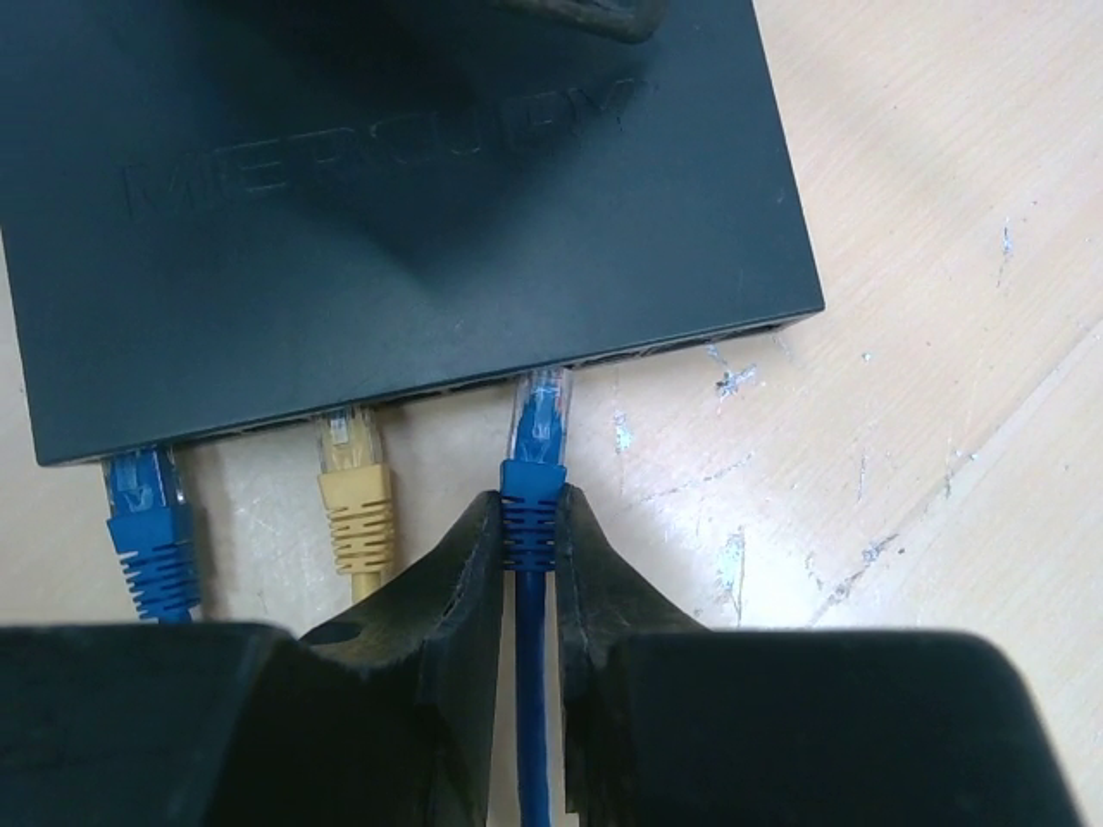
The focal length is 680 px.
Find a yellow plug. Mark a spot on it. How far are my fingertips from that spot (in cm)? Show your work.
Where the fingertips would meet: at (530, 506), depth ≈ 14.9 cm
Yellow plug: at (354, 481), depth ≈ 14.2 cm
Ahead = object depth - fingertip depth = 14.2 - 14.9 = -0.7 cm
Right of the fingertips ≈ -3.7 cm
Down from the fingertips ≈ -0.6 cm
Total distance = √(ahead² + right² + down²) = √((-0.7)² + (-3.7)² + (-0.6)²) = 3.8 cm
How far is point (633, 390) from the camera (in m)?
0.161
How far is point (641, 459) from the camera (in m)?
0.160
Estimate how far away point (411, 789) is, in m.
0.063
